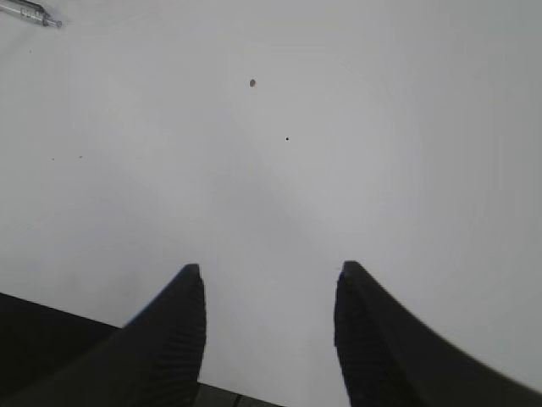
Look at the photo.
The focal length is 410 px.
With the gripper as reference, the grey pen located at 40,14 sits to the left.
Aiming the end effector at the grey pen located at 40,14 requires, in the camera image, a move up.
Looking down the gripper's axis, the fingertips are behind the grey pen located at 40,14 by 28.2 centimetres.
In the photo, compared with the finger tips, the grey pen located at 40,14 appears higher.
